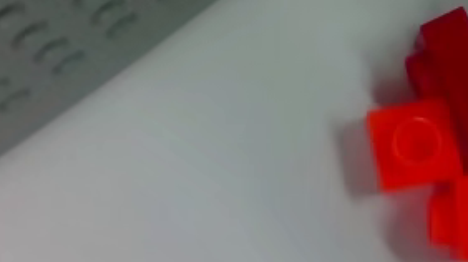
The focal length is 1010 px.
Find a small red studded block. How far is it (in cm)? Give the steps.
Location: (412, 135)
Endpoints: (374, 152), (453, 136)
Size in pixels = √((453 - 374)² + (152 - 136)²) = 81 px
Physical size ≈ 1.5 cm
Depth = focal length · physical size / size in pixels = 1010 · 1.5 / 81 = 18.7 cm
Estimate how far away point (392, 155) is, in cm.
18.6
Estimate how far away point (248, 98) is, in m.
0.20
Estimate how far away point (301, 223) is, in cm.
19.4
